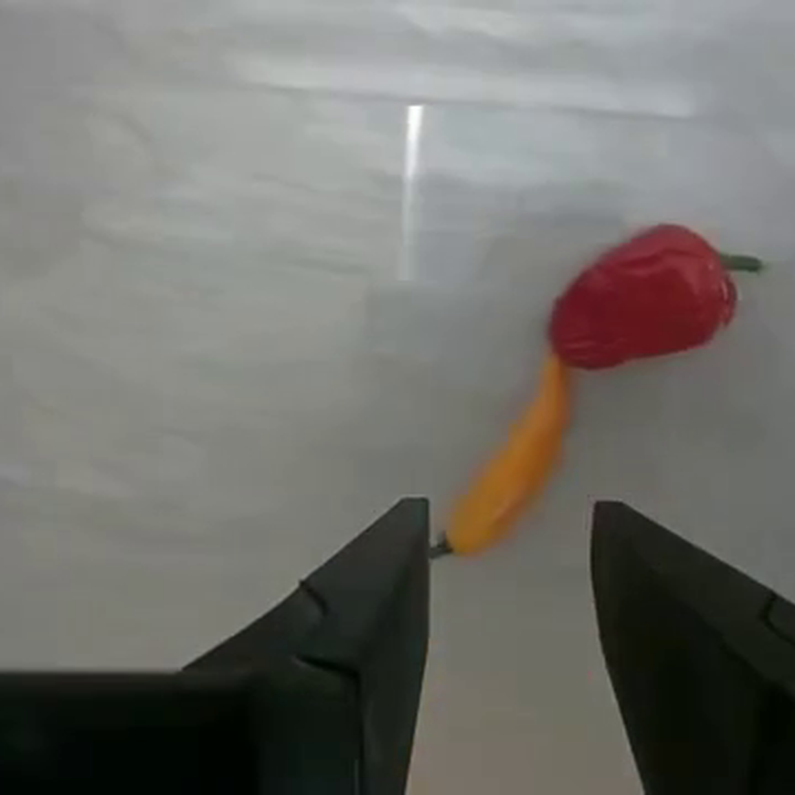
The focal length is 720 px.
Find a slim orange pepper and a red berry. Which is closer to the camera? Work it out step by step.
Slim orange pepper: pixel (511, 478), depth ~ 17.4 cm
Red berry: pixel (643, 297), depth ~ 15.1 cm
Comparison: 15.1 < 17.4
Closer to the camera: red berry
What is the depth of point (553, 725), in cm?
19.9
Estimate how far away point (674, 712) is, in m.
0.08
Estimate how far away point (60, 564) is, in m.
0.21
